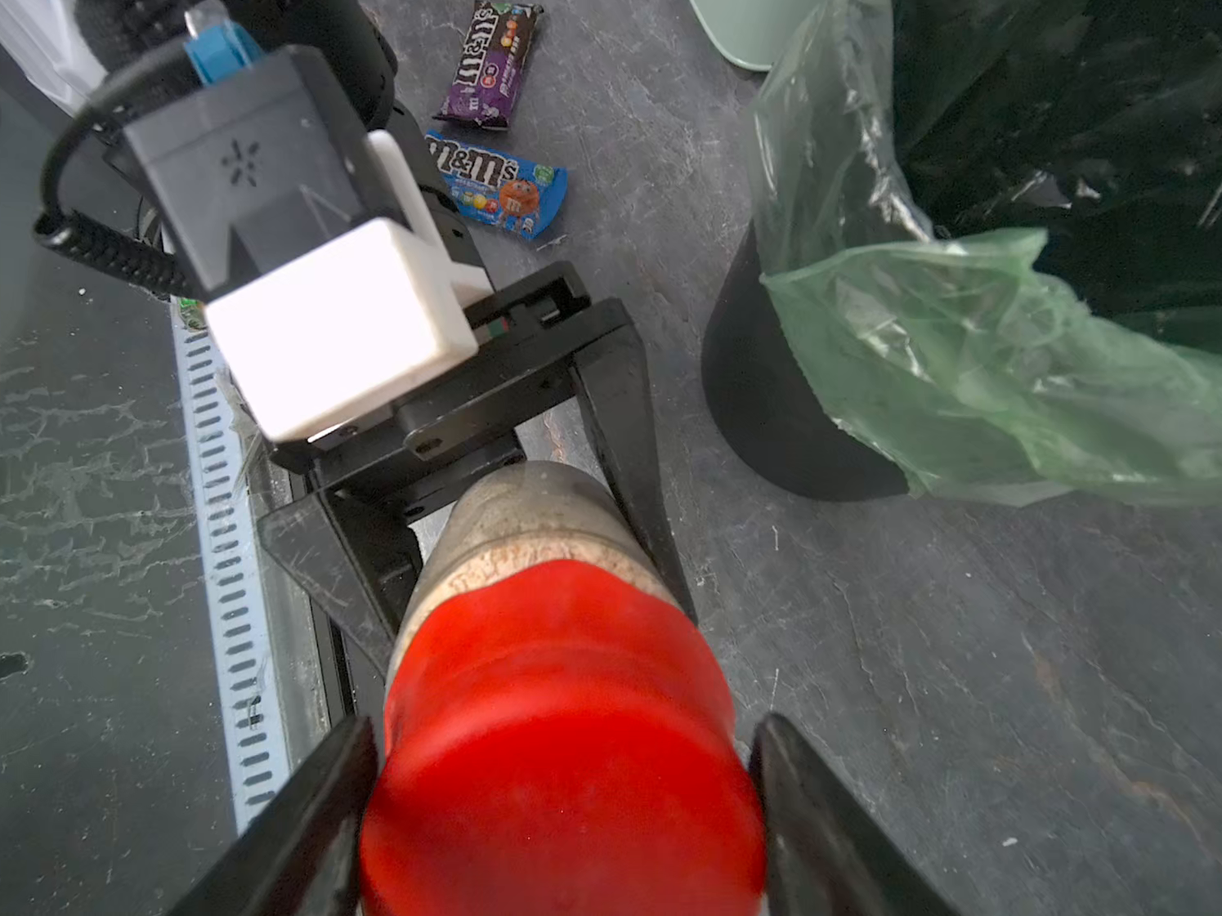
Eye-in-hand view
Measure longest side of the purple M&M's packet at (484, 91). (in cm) 10.6 centimetres
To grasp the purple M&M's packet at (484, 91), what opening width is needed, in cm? 5.1 centimetres
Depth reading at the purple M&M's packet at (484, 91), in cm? 43.5 centimetres
